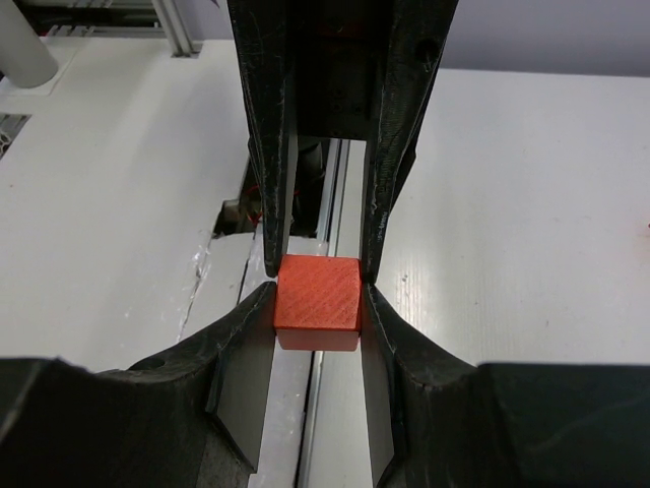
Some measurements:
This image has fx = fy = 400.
- the spot at <620, 183> depth (from camera) (inches): 20.6
- the spot at <90, 280> depth (from camera) (inches): 18.9
- the spot at <360, 424> depth (from camera) (inches): 15.2
- the spot at <339, 357> depth (from camera) (inches): 16.6
- the spot at <235, 31> depth (from camera) (inches): 5.1
- the spot at <18, 41> depth (from camera) (inches): 25.0
